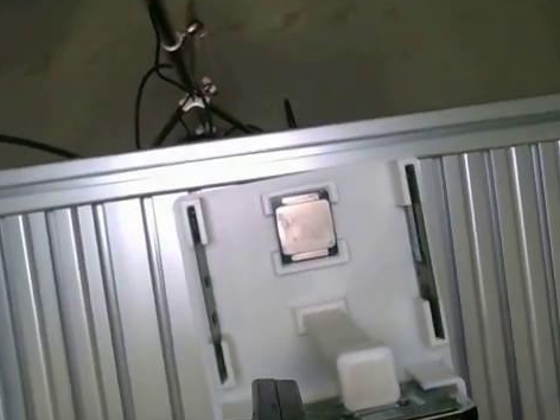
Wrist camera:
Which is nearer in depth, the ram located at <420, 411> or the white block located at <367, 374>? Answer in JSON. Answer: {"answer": "white block"}
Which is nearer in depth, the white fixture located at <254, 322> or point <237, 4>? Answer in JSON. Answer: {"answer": "white fixture located at <254, 322>"}
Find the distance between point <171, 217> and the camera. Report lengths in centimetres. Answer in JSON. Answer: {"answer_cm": 37.2}
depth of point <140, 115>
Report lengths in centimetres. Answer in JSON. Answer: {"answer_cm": 120.5}
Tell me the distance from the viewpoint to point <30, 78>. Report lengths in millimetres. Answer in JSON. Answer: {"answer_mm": 1184}
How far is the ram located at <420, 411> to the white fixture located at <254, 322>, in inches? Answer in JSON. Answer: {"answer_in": 5.3}
